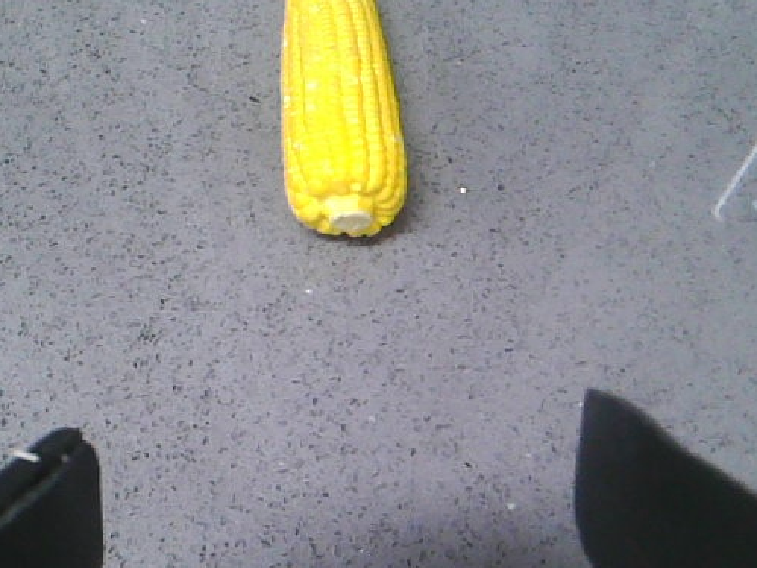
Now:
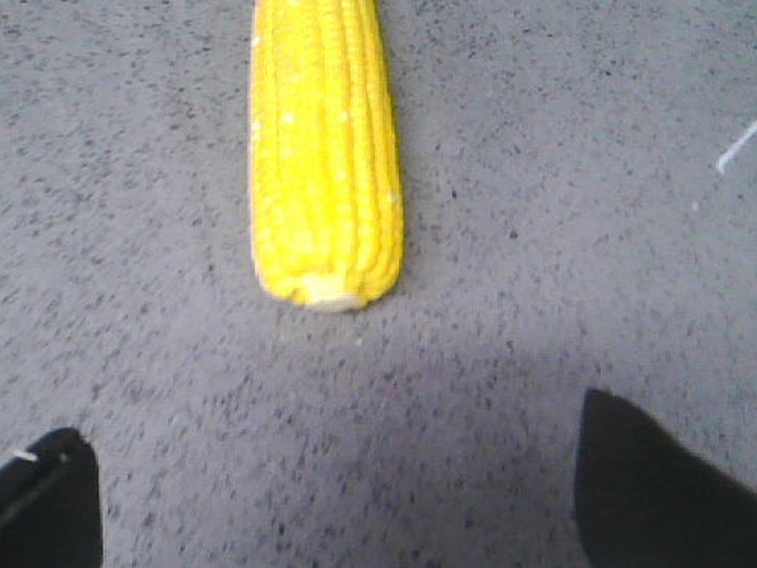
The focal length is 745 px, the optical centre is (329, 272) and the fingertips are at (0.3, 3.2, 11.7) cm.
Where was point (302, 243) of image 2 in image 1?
[324, 168]
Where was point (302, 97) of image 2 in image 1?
[322, 70]
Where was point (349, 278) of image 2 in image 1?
[363, 199]
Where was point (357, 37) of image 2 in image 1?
[364, 31]
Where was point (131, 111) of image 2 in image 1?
[187, 107]
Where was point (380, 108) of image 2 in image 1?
[384, 80]
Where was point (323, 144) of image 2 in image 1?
[340, 99]
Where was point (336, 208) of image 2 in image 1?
[350, 142]
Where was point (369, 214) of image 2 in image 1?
[377, 147]
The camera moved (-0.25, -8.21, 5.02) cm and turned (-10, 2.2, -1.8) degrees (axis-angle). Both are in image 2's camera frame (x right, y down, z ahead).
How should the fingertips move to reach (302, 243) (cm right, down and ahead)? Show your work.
In image 1: (324, 168)
Lens distortion: small
Without the rotation = (324, 168) rotated by (10, -2.2, 1.8) degrees = (300, 30)
Disparity in y = 30 - 243 = -213 px
Pixels from centre = 30 - 272 = -242 px
Depth = (focal length * move down - pixels from centre * move ahead) / disparity = (745 * (-8.21) - (-242) * 5.02) / (-213) = (-6116.45 - (-1214.84)) / (-213) = -4901.61 / (-213) = 23.0 cm
Right of the camera = (x - centre x) * depth / focal length = (302 - 329) * 23.0 / 745 = -0.8 cm
Down from the camera = (y - centre y) * depth / focal length = (243 - 272) * 23.0 / 745 = -0.9 cm
From the fingertips = (right, down, depth) - fingertips = (-0.8, -0.9, 23.0) - (0.3, 3.2, 11.7) = (-1.1, -4.1, 11.3) cm
Between the fingers? no
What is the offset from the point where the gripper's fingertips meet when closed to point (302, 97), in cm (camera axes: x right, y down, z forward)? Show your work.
In image 1: (322, 70)
Lens distortion: small
Without the rotation = (322, 70) rotated by (10, -2.2, 1.8) degrees = (301, -79)
Disparity in y = -79 - 97 = -176 px
Pixels from centre = -79 - 272 = -351 px
Depth = (focal length * move down - pixels from centre * move ahead) / disparity = (745 * (-8.21) - (-351) * 5.02) / (-176) = (-6116.45 - (-1762.02)) / (-176) = -4354.43 / (-176) = 24.7 cm
Right of the camera = (x - centre x) * depth / focal length = (302 - 329) * 24.7 / 745 = -0.9 cm
Down from the camera = (y - centre y) * depth / focal length = (97 - 272) * 24.7 / 745 = -5.8 cm
From the fingertips = (right, down, depth) - fingertips = (-0.9, -5.8, 24.7) - (0.3, 3.2, 11.7) = (-1.2, -9.0, 13.0) cm
Between the fingers? no
